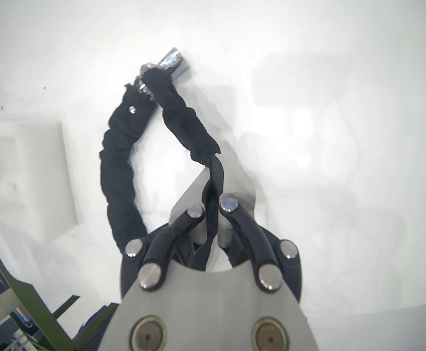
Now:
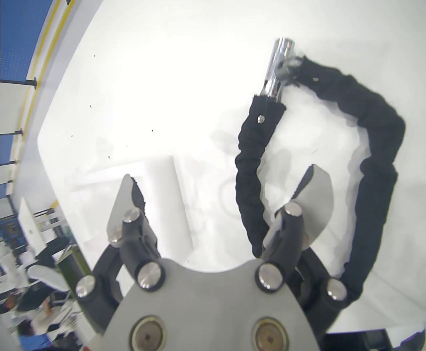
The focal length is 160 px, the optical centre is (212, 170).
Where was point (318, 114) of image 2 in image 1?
hidden
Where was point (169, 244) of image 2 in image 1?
[41, 215]
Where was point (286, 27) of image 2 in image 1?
[178, 20]
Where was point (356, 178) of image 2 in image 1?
hidden
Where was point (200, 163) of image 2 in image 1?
[87, 139]
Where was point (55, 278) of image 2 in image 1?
out of view
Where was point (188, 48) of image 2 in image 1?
[90, 10]
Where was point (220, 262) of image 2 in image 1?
[101, 239]
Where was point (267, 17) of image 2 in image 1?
[165, 3]
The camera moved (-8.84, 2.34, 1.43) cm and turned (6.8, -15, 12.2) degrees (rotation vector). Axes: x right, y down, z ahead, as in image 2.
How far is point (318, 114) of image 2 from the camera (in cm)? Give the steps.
Same point in image 1: hidden, so can't triangulate
Depth ≈ 14.7 cm
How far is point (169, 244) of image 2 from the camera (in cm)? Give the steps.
Same point in image 1: (41, 215)
Lens distortion: too large to triangulate
Depth ≈ 21.2 cm
